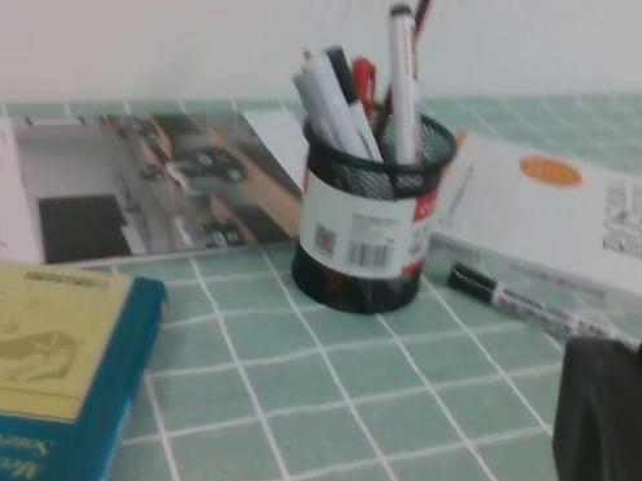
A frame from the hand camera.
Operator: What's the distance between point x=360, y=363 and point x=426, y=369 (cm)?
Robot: Looks like 3.8 centimeters.
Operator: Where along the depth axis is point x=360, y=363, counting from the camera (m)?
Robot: Estimated at 0.461 meters.
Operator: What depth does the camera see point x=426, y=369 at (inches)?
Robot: 18.2 inches.
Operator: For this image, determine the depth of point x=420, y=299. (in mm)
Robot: The camera is 526 millimeters from point x=420, y=299.
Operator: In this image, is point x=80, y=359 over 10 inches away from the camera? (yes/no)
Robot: yes
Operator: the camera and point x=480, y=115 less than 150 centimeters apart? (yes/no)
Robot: yes
